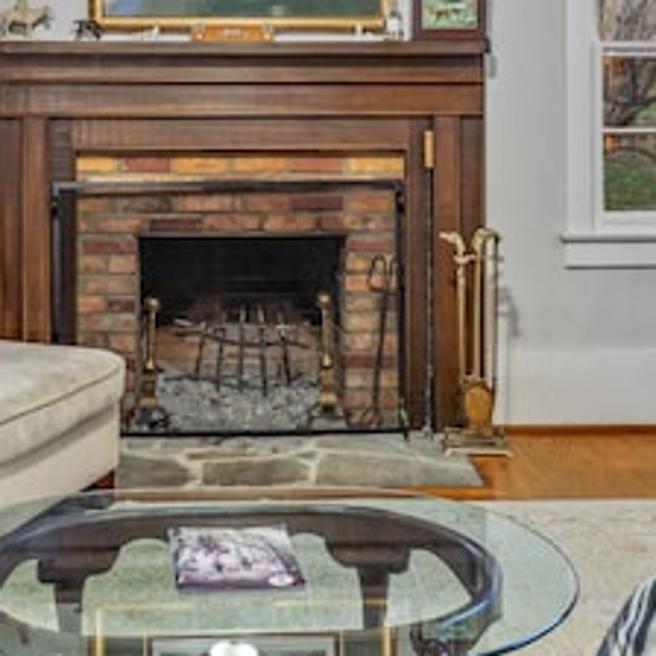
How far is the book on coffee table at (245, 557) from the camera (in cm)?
259.4
